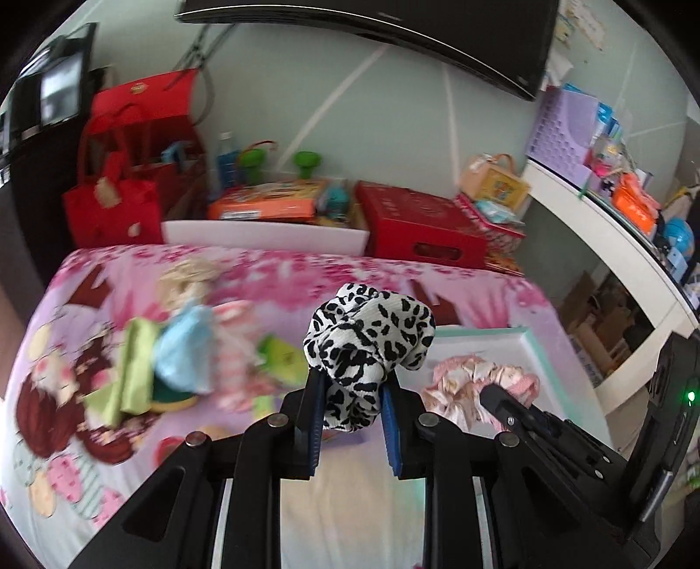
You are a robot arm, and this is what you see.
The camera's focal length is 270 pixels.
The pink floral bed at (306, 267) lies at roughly 44.8 cm from the camera.
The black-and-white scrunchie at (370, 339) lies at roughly 10.3 cm from the camera.
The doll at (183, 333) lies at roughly 21.4 cm from the camera.
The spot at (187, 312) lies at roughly 22.4 cm from the camera.
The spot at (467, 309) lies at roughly 46.2 cm from the camera.
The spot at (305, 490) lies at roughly 21.0 cm from the camera.
